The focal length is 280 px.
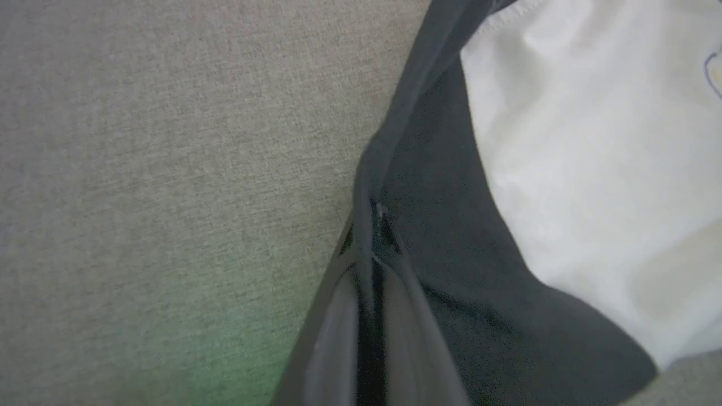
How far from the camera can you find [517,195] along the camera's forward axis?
0.10m

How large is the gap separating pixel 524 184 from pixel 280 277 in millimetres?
96

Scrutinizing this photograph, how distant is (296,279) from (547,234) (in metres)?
0.09

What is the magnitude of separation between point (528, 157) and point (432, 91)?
0.153 feet

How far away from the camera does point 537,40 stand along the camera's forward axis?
11.7cm

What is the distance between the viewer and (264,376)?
0.08 meters

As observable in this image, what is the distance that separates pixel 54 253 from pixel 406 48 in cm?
15.3

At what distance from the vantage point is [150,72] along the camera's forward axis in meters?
0.11

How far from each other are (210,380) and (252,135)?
0.272ft

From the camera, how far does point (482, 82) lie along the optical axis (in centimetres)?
11.5

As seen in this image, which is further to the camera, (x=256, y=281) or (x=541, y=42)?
(x=541, y=42)

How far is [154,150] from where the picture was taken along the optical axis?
3.99 inches

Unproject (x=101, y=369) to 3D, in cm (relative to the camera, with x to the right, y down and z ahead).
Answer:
(-8.4, 5.8, 8.4)

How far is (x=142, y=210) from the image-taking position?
3.77 inches

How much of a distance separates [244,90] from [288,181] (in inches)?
1.66

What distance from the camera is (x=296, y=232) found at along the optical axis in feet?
0.31

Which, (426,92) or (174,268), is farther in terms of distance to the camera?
(426,92)

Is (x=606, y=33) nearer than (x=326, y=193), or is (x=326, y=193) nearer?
(x=326, y=193)

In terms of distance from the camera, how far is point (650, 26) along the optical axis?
0.12 m

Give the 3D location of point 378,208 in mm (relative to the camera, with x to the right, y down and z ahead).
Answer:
(7, 5, 100)

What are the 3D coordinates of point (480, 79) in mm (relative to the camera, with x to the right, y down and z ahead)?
(50, -48, 115)
